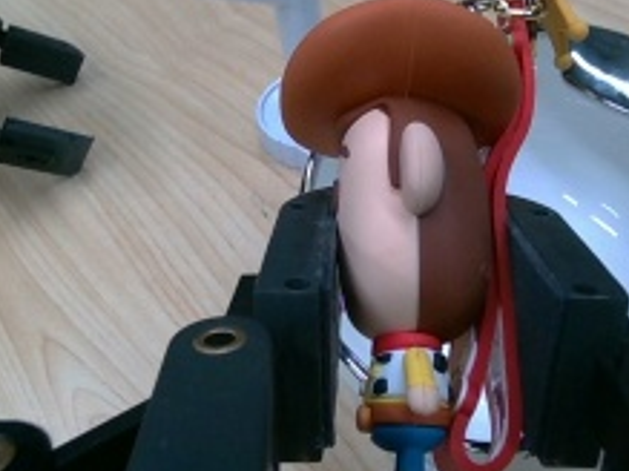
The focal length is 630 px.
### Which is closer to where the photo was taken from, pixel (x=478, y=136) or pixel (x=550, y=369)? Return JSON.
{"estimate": "pixel (x=550, y=369)"}

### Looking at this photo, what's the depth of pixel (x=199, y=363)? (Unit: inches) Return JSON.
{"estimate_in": 2.7}

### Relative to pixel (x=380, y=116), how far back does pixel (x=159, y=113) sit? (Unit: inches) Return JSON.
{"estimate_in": 9.9}

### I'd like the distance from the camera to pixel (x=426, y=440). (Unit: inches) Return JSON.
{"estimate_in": 3.3}

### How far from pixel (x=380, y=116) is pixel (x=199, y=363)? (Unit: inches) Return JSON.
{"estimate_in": 1.9}

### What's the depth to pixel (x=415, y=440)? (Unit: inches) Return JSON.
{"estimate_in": 3.3}

